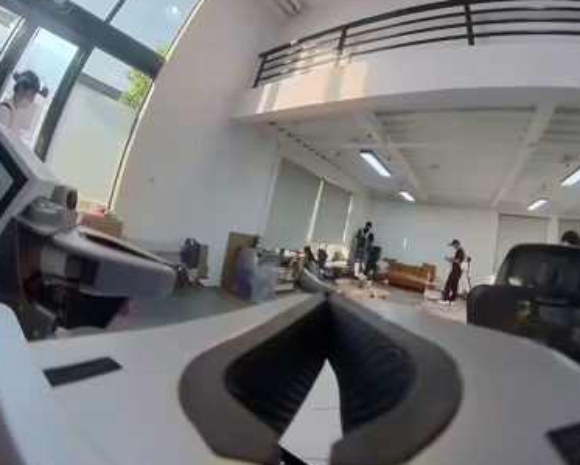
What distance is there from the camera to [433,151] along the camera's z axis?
3.084m

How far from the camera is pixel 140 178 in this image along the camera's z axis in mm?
2646

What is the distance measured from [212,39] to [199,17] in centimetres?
36.5

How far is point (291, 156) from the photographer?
435.9 cm

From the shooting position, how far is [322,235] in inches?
230.87

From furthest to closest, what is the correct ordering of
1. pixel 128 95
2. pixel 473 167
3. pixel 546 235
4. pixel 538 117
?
pixel 546 235, pixel 473 167, pixel 128 95, pixel 538 117

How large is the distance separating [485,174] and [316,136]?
3.223m

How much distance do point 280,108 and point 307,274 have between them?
3.493m

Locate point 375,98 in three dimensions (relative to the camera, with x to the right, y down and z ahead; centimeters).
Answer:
(78.4, -123.8, 183.6)

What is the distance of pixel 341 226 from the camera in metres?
6.257

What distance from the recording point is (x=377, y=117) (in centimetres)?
257.8

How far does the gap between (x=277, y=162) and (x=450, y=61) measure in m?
3.243

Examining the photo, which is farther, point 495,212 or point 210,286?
point 495,212

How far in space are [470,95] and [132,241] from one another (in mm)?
3906

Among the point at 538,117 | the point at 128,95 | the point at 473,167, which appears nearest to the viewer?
the point at 538,117

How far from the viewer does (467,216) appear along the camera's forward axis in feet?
16.035

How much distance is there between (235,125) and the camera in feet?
11.000

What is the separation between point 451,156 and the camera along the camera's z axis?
119.10 inches

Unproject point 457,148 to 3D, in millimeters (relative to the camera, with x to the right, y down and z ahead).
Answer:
(2445, -1141, 2700)

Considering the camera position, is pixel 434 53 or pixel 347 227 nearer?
pixel 434 53

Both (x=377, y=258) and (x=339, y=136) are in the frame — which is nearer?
(x=339, y=136)

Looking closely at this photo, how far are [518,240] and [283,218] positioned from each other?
5717 millimetres

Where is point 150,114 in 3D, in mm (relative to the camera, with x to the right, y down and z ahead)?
(-1779, -1340, 2484)
